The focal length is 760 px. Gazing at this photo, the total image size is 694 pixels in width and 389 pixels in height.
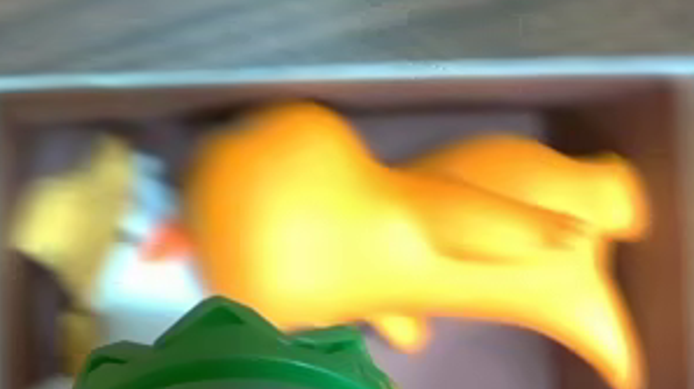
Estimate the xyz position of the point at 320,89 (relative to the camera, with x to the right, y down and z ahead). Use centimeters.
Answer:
(-0.8, -2.9, 21.2)

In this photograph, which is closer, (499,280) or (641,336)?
(499,280)

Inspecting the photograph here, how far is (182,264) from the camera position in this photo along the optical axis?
0.219m

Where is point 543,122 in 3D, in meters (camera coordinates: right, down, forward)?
(0.072, -0.027, 0.296)

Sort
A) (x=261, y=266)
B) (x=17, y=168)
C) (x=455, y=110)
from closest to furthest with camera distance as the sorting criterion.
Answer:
(x=261, y=266)
(x=17, y=168)
(x=455, y=110)

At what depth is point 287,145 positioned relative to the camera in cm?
20.8

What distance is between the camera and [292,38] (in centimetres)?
27.6

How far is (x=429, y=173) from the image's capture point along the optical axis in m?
0.225

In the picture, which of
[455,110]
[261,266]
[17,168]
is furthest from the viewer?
[455,110]

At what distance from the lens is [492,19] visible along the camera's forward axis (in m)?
0.296

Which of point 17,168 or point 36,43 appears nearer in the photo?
point 17,168

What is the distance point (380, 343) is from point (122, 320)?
0.336 feet

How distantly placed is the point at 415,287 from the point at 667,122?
0.086 meters

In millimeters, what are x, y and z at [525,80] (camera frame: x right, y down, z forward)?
(48, -31, 216)

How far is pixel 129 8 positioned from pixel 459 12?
0.122 meters

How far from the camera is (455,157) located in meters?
0.235

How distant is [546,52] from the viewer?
301 mm

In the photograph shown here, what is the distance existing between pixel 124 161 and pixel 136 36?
64 millimetres

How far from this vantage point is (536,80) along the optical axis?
21.7cm

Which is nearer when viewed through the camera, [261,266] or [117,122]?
[261,266]

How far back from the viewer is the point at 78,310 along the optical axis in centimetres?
21.7

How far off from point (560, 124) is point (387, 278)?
111 mm
